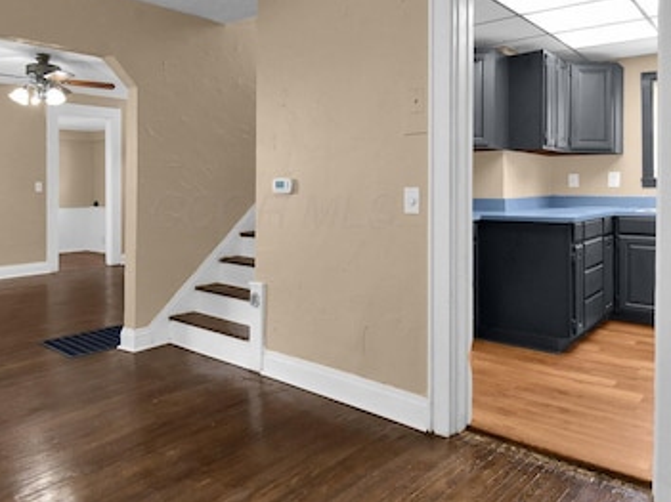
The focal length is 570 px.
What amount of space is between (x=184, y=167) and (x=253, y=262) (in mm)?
885

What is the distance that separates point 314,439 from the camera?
270 cm

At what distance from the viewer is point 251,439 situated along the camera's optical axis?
2.67 meters

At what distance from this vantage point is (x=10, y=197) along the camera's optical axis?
6.59m

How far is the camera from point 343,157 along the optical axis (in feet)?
10.1

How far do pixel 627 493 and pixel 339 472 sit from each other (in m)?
1.08

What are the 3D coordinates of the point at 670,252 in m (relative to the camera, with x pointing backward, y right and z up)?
(-2.18, 1.17, 0.00)

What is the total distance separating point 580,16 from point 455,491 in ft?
10.5

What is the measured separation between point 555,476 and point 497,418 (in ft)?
1.75

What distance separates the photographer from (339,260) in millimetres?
3147

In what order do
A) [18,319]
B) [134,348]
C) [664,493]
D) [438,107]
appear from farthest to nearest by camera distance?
[18,319] → [134,348] → [438,107] → [664,493]

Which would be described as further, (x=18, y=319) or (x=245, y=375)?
(x=18, y=319)

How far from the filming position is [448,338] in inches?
109

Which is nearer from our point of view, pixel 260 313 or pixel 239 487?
pixel 239 487

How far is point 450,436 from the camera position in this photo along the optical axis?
2.80 m

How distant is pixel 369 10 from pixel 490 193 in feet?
8.26

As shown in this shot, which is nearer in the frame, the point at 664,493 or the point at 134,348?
the point at 664,493

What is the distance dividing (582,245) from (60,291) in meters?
5.02

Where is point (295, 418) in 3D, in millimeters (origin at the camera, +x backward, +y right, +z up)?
(-2932, -214, -834)

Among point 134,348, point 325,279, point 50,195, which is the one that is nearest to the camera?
point 325,279

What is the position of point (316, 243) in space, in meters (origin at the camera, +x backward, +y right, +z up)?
(-3.25, -0.12, 0.05)

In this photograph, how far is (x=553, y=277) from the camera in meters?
4.21

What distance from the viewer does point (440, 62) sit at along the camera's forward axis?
2.66m
